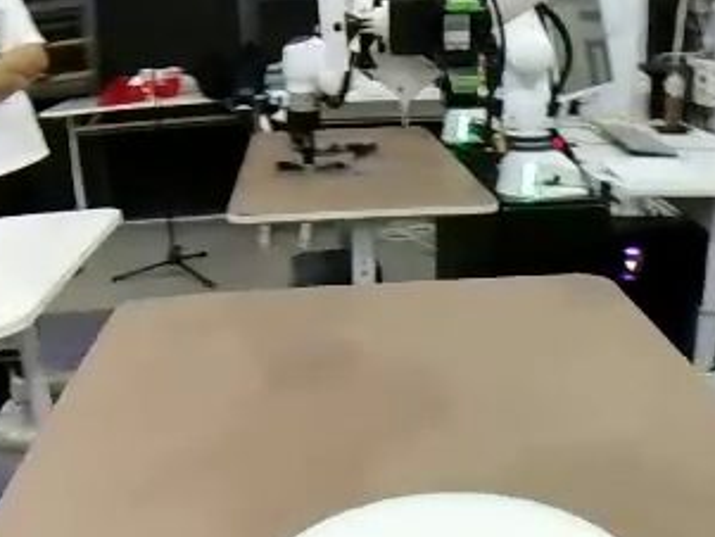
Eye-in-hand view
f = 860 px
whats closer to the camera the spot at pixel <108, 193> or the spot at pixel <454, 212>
the spot at pixel <454, 212>

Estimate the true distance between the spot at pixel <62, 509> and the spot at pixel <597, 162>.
1.83 m

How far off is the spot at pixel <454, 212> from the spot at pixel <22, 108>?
1.30 m

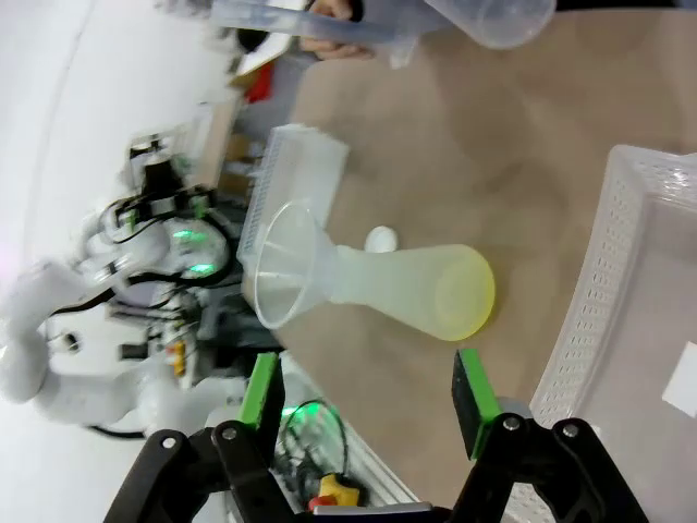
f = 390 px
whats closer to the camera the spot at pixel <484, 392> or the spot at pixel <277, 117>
the spot at pixel <484, 392>

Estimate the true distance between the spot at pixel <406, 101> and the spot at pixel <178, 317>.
1.95 m

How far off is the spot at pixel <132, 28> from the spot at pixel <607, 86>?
4.47 m

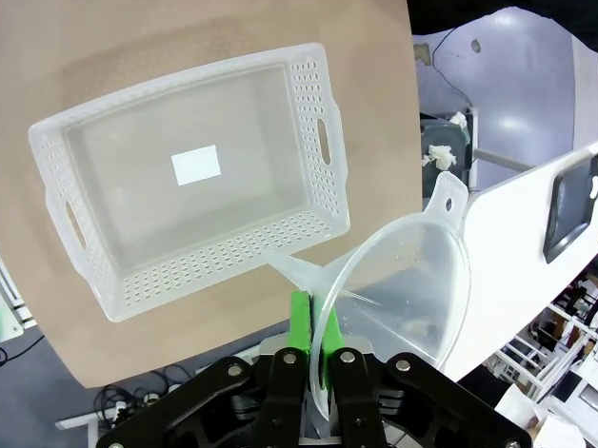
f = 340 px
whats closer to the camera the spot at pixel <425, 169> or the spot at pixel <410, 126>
the spot at pixel <410, 126>

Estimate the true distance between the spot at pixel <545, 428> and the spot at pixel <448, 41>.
1.81 m

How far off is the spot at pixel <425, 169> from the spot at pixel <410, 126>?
0.69 m

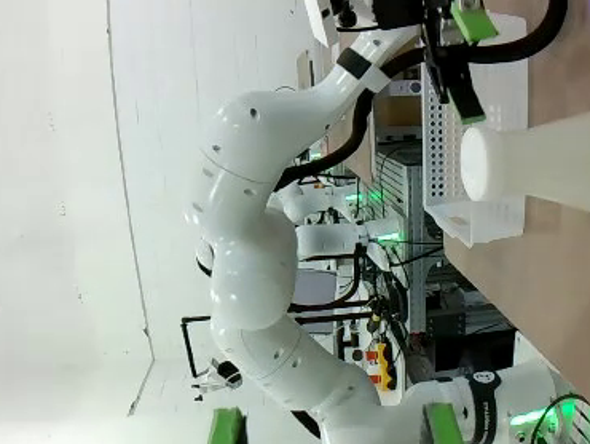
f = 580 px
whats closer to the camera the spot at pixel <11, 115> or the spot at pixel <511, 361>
the spot at pixel <511, 361>

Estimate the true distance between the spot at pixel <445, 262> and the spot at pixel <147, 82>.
3.15 m

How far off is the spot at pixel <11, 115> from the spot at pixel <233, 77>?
1.84 m

